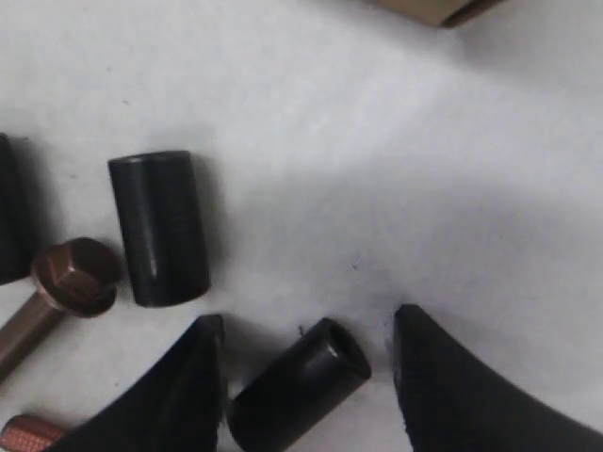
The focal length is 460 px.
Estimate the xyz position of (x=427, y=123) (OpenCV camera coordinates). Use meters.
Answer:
(0.029, -0.020, 0.111)

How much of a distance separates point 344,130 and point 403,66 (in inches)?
0.78

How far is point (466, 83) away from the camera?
0.357 feet

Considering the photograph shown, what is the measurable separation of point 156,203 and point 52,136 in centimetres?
3.5

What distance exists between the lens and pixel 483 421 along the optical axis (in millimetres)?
70

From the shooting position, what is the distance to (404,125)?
111mm

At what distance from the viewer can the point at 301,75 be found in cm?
10.8

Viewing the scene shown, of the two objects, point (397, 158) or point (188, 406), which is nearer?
point (188, 406)

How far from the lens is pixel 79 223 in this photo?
11.5 centimetres

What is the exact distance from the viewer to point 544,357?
12.3 centimetres

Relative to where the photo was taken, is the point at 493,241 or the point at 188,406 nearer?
the point at 188,406

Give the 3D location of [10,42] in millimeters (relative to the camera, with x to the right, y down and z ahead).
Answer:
(-67, -37, 106)

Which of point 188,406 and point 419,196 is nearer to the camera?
point 188,406

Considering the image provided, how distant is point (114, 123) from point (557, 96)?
10.4 centimetres

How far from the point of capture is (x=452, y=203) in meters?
0.115

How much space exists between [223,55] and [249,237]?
0.044 m

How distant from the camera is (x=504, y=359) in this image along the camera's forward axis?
0.123 metres

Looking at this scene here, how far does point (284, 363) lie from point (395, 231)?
42 millimetres

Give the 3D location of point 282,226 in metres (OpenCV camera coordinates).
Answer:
(-0.005, 0.005, 0.116)

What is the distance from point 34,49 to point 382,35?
8.0 cm

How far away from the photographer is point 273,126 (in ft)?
0.363
